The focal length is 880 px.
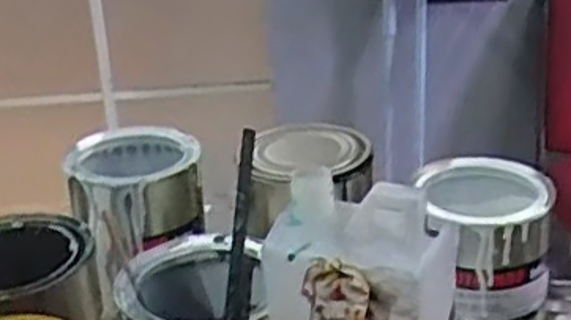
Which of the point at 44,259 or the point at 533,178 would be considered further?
the point at 533,178

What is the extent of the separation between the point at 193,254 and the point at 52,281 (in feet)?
0.296

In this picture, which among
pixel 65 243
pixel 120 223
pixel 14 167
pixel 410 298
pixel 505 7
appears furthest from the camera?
pixel 14 167

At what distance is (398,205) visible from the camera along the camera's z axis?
45.4 centimetres

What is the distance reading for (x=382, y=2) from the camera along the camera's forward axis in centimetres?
188.9

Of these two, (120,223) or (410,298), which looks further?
(120,223)

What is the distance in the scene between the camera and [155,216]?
0.710 meters

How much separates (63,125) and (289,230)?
1642 millimetres

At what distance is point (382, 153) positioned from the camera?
2212 mm

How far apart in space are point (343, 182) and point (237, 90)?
52.89 inches

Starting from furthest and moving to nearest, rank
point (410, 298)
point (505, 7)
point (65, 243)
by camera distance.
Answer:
point (505, 7), point (65, 243), point (410, 298)

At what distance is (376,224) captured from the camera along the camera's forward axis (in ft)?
1.527

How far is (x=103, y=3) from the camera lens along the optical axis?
6.684 feet

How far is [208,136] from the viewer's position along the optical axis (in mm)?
2048

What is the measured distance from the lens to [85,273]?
593 millimetres

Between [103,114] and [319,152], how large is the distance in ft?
4.553

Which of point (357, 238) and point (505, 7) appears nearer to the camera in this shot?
point (357, 238)

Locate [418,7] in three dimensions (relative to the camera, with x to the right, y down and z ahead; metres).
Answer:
(0.278, -0.319, 1.836)

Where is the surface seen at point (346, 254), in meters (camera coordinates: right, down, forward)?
(0.031, 0.048, 0.455)

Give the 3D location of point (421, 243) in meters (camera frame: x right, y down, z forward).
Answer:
(0.070, 0.043, 0.454)

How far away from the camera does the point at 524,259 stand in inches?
25.39

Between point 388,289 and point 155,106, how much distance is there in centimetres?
159.4

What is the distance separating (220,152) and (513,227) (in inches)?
57.24
